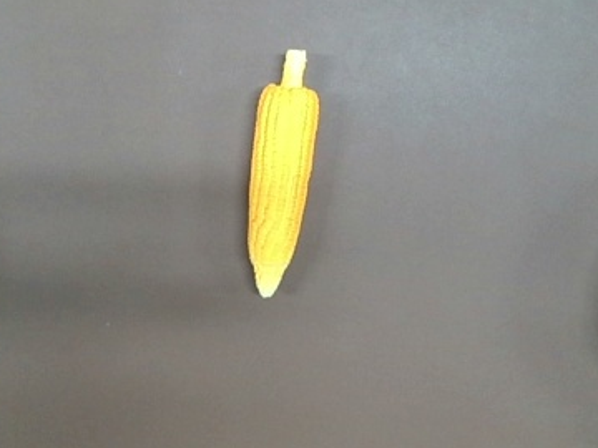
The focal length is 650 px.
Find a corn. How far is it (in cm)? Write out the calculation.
Location: (288, 112)
Endpoints: (265, 297), (295, 50)
Apparent size = sqrt((295 - 265)^2 + (297 - 50)^2) = 249 px
Actual size ≈ 21.0 cm
Distance = focal length * actual size / apparent size = 650 * 21.0 / 249 = 54.8 cm
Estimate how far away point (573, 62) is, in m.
0.527
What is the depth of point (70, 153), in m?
0.567
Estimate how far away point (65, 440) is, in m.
0.629
